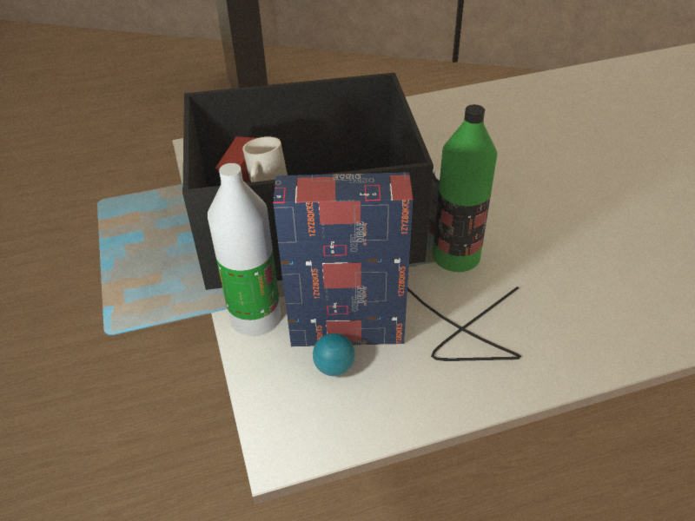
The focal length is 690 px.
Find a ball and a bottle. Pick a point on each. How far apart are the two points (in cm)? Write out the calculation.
Ball: pixel (334, 354), depth ≈ 104.4 cm
Bottle: pixel (464, 194), depth ≈ 111.8 cm
Gap across the image ≈ 32.7 cm
Depth gap = 111.8 - 104.4 = 7.4 cm
Total distance = √(gap across the image² + depth gap²) = √(32.7² + 7.4²) = 33.5 cm
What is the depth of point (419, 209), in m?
1.171
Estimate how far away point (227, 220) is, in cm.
98.0
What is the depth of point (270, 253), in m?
1.059
